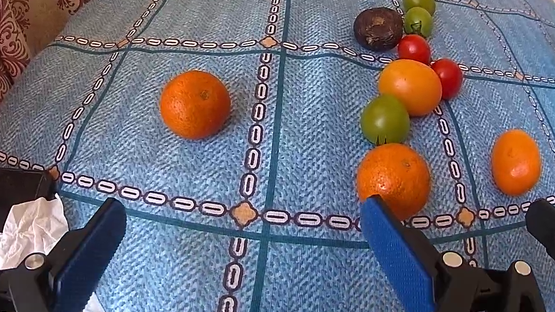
Would 'it's to the left of the green tomato at pixel <385, 121>' be a correct hint for locating the smooth orange fruit at pixel <194, 104> in this photo?
yes
A horizontal scan of the image sees the smooth orange fruit at pixel <194, 104> before the dark wrinkled fruit at pixel <377, 29>. At which edge, right or left, does the scan finish?
right
Which side edge, right or left, could the green tomato at pixel <385, 121> reach with the shorter sideways trip?
right
